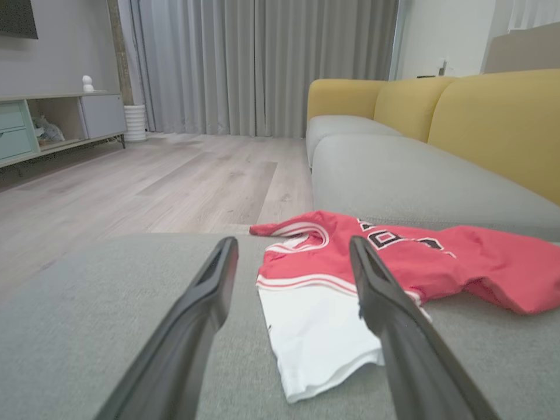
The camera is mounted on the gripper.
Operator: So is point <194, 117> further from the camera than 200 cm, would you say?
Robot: yes
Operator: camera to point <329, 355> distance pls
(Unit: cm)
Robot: 20 cm
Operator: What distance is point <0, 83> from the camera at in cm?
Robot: 185 cm
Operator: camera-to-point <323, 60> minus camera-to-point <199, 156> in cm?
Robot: 79 cm
